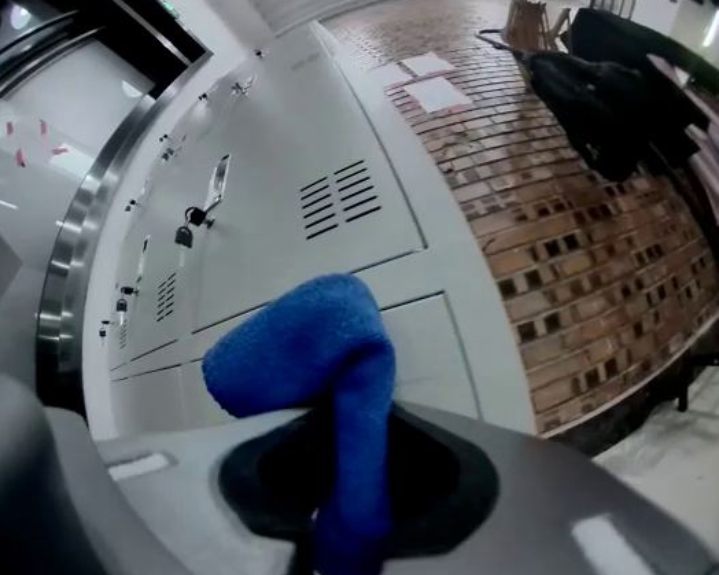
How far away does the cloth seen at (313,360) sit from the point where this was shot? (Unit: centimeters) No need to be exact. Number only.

8

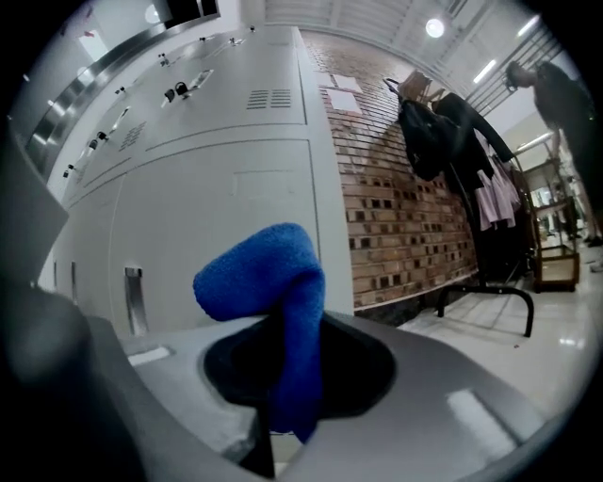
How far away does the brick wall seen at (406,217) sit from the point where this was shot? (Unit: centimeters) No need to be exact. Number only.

65

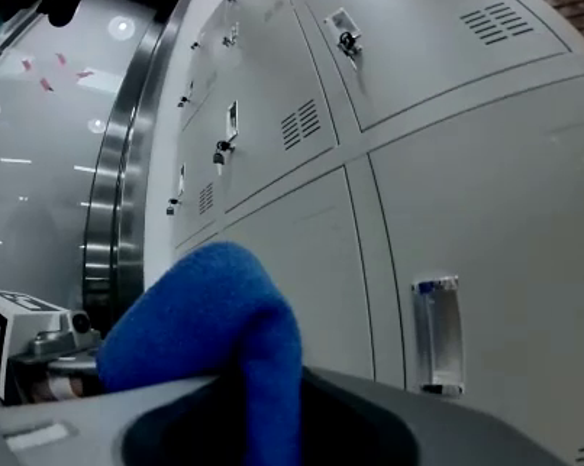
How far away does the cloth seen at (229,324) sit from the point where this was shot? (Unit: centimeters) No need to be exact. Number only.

8

